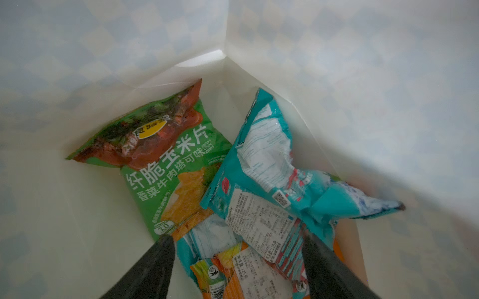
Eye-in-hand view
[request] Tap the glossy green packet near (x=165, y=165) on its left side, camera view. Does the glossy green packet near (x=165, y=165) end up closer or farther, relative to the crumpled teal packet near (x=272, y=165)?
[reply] Closer.
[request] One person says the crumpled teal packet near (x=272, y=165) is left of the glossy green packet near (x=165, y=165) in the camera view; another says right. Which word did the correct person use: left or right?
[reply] Right.
